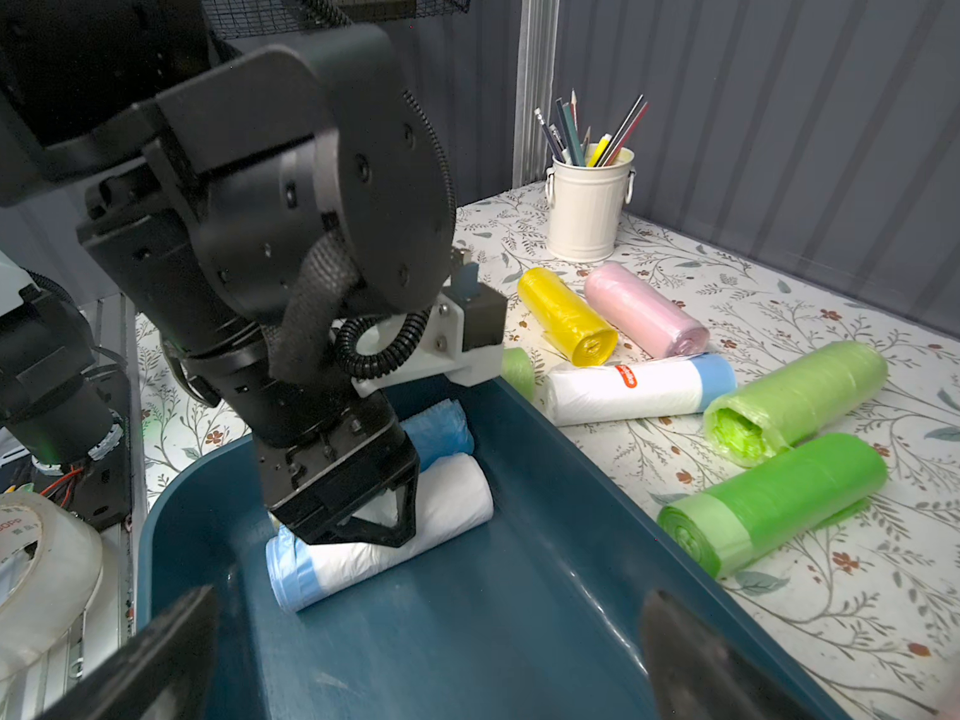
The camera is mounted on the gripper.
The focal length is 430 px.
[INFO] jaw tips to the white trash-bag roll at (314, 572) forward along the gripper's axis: 0.12 m.
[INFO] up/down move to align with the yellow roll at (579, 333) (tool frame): Down by 0.06 m.
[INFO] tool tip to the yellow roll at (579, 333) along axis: 0.32 m.
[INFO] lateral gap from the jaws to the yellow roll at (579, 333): Right by 0.14 m.
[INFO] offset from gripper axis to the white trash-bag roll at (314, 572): Left by 0.07 m, then down by 0.13 m.
